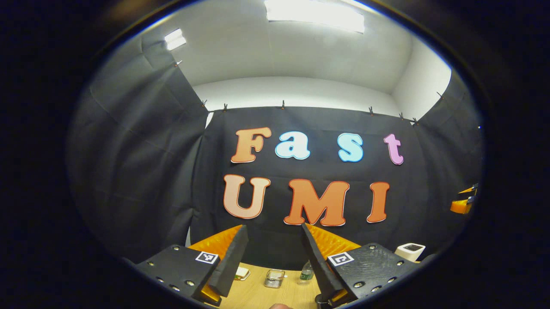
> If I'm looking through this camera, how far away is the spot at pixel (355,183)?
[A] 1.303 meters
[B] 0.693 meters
B
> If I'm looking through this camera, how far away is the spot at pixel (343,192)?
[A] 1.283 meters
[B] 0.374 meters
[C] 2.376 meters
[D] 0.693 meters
D
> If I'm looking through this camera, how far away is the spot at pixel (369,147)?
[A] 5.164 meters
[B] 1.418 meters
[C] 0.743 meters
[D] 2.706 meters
C
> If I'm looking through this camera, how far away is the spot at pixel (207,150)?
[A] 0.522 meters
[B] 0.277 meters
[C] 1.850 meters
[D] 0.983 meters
D
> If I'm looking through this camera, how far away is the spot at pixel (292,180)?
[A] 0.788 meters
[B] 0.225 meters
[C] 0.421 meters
A
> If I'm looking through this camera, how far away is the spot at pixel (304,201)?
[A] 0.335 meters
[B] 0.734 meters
B
